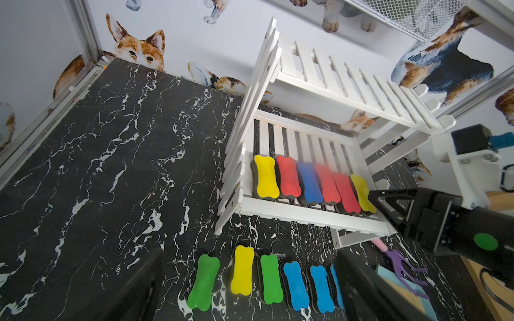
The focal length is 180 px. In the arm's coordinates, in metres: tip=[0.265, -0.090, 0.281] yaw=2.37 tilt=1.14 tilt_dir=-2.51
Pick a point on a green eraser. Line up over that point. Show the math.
Green eraser: pixel (200, 295)
Where the gripper would land: (197, 285)
Offset right in the image ≈ 0.008 m
Offset up in the image ≈ -0.012 m
Image right, in the arm's axes = (cos(yaw), sin(yaw)) = (cos(2.37), sin(2.37)) = (-0.717, 0.697)
Image up, in the arm's axes = (-sin(yaw), cos(yaw)) = (-0.697, -0.717)
Move = offset right * image right + offset up * image up = 0.008 * (-0.717, 0.697) + (-0.012) * (-0.697, -0.717) = (0.003, 0.014) m
Goal = tip + move = (0.265, -0.090) + (0.003, 0.014) = (0.268, -0.076) m
Distance to move = sqrt(0.003^2 + 0.014^2) = 0.014 m
Lined up before the move (within 0.02 m)? 0.014 < 0.02, so yes
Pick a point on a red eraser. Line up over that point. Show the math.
Red eraser: pixel (350, 204)
Where the gripper would land: (197, 285)
Offset right in the image ≈ 0.224 m
Offset up in the image ≈ 0.106 m
Image right, in the arm's axes = (cos(yaw), sin(yaw)) = (cos(2.37), sin(2.37)) = (-0.717, 0.697)
Image up, in the arm's axes = (-sin(yaw), cos(yaw)) = (-0.697, -0.717)
Move = offset right * image right + offset up * image up = 0.224 * (-0.717, 0.697) + 0.106 * (-0.697, -0.717) = (-0.234, 0.080) m
Goal = tip + move = (0.265, -0.090) + (-0.234, 0.080) = (0.031, -0.010) m
Distance to move = sqrt((-0.234)^2 + 0.080^2) = 0.247 m
Lined up before the move (within 0.02 m)? 0.247 >= 0.02, so no
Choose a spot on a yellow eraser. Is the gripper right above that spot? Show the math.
Yellow eraser: pixel (241, 285)
Where the gripper would land: (197, 285)
Offset right in the image ≈ 0.076 m
Offset up in the image ≈ 0.001 m
Image right, in the arm's axes = (cos(yaw), sin(yaw)) = (cos(2.37), sin(2.37)) = (-0.717, 0.697)
Image up, in the arm's axes = (-sin(yaw), cos(yaw)) = (-0.697, -0.717)
Move = offset right * image right + offset up * image up = 0.076 * (-0.717, 0.697) + 0.001 * (-0.697, -0.717) = (-0.055, 0.052) m
Goal = tip + move = (0.265, -0.090) + (-0.055, 0.052) = (0.210, -0.038) m
Distance to move = sqrt((-0.055)^2 + 0.052^2) = 0.076 m
Lined up (within 0.02 m)? 0.076 >= 0.02, so no
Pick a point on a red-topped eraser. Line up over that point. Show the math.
Red-topped eraser: pixel (286, 163)
Where the gripper would land: (197, 285)
Offset right in the image ≈ 0.108 m
Offset up in the image ≈ 0.160 m
Image right, in the arm's axes = (cos(yaw), sin(yaw)) = (cos(2.37), sin(2.37)) = (-0.717, 0.697)
Image up, in the arm's axes = (-sin(yaw), cos(yaw)) = (-0.697, -0.717)
Move = offset right * image right + offset up * image up = 0.108 * (-0.717, 0.697) + 0.160 * (-0.697, -0.717) = (-0.189, -0.039) m
Goal = tip + move = (0.265, -0.090) + (-0.189, -0.039) = (0.076, -0.129) m
Distance to move = sqrt((-0.189)^2 + (-0.039)^2) = 0.193 m
Lined up before the move (within 0.02 m)? 0.193 >= 0.02, so no
